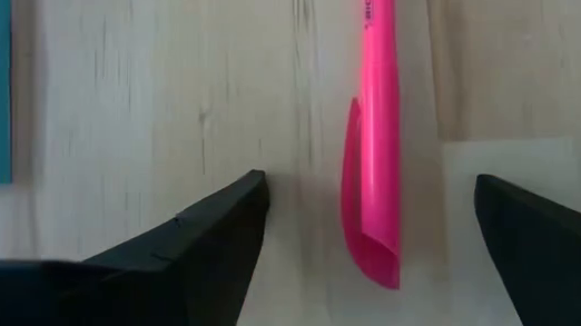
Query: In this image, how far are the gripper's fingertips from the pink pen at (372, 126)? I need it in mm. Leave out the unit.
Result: 21
